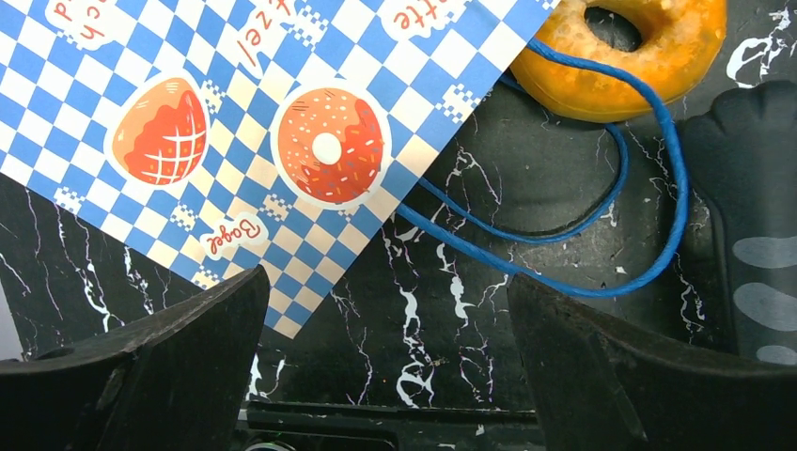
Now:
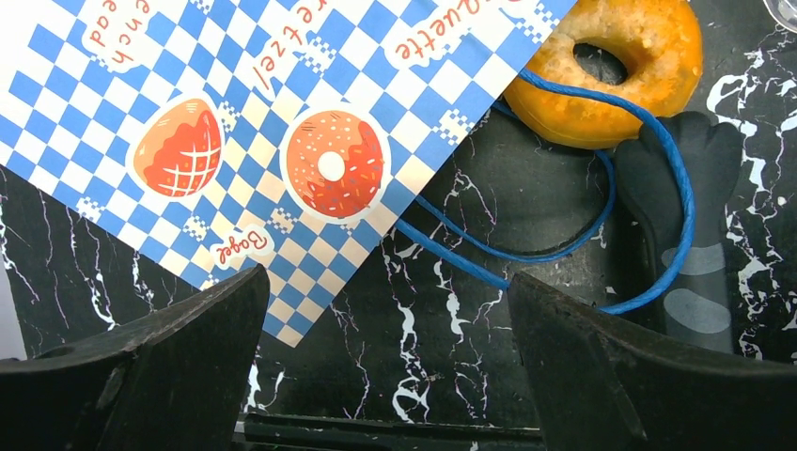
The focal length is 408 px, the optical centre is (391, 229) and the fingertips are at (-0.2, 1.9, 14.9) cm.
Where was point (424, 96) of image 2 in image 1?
[426, 70]
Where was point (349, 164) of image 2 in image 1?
[345, 146]
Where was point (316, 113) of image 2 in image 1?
[308, 91]
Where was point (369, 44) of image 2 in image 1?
[364, 12]
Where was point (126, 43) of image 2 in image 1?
[95, 17]
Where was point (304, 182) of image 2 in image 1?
[298, 166]
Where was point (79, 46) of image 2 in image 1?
[43, 21]
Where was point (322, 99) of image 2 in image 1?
[315, 75]
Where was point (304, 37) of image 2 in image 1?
[292, 6]
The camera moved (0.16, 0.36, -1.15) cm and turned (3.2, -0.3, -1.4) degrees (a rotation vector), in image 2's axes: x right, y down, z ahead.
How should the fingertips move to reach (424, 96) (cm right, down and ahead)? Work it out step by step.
Match in image 1: (426, 70)
Lens distortion: small
Corrected for the turn = (426, 70) rotated by (-3.2, 0.3, 1.4) degrees = (431, 97)
Parallax in x = 431 - 424 = 7 px, too small to triangulate
Depth ≈ 15.5 cm
Right of the camera = (x - centre x) × depth / focal length = (424 - 391) × 15.5 / 408 = 1.3 cm
Down from the camera = (y - centre y) × depth / focal length = (96 - 229) × 15.5 / 408 = -5.1 cm
Offset = (right, down, depth) - fingertips = (1.3, -5.1, 15.5) - (-0.2, 1.9, 14.9) = (1.5, -7.0, 0.6) cm
Between the fingers? no
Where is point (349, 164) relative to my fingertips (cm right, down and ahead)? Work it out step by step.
Match in image 1: (345, 146)
Lens distortion: small
Corrected for the turn = (345, 146) rotated by (-3.2, 0.3, 1.4) degrees = (349, 168)
Parallax in y = 168 - 164 = 4 px, too small to triangulate
Depth ≈ 16.8 cm
Right of the camera = (x - centre x) × depth / focal length = (349 - 391) × 16.8 / 408 = -1.7 cm
Down from the camera = (y - centre y) × depth / focal length = (164 - 229) × 16.8 / 408 = -2.7 cm
Offset = (right, down, depth) - fingertips = (-1.7, -2.7, 16.8) - (-0.2, 1.9, 14.9) = (-1.5, -4.6, 1.9) cm
Between the fingers? no
